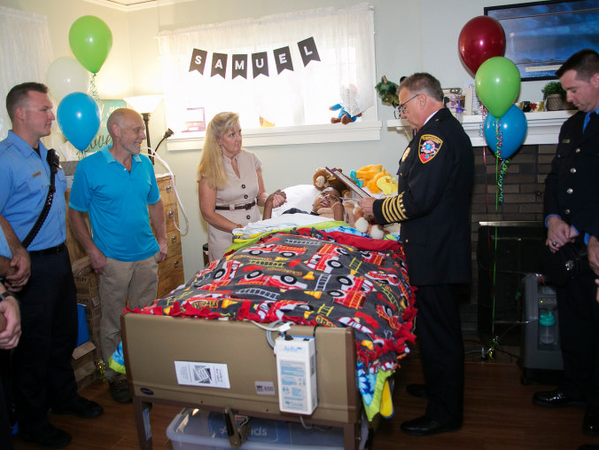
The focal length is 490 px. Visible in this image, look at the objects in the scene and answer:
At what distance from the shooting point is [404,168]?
7.96ft

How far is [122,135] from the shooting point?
2.86m

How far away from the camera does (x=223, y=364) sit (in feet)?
5.68

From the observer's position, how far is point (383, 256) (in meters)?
2.45

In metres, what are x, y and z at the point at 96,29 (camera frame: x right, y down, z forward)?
(-1.43, -1.37, 3.49)

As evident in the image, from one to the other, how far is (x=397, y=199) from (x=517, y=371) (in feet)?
5.20

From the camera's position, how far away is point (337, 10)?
4.10m

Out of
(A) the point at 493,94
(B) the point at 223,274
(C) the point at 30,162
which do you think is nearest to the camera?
(B) the point at 223,274

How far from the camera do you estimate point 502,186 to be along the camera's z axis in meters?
3.59

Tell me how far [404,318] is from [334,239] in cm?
57

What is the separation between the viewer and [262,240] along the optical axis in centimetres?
257

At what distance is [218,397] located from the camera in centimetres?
177

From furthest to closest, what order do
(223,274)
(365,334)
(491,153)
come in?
1. (491,153)
2. (223,274)
3. (365,334)

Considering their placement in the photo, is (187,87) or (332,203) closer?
(332,203)

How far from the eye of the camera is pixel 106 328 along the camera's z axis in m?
2.99

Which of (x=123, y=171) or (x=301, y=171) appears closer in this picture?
(x=123, y=171)

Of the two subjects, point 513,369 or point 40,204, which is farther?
point 513,369

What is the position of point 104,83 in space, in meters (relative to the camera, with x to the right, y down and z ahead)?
(-1.80, -1.30, 4.56)

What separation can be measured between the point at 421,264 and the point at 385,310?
0.51 metres

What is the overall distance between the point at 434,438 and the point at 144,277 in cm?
189

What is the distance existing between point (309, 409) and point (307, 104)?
325 cm

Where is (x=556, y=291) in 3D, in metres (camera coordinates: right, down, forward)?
(1.48, 0.38, 2.85)

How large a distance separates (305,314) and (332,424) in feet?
1.23
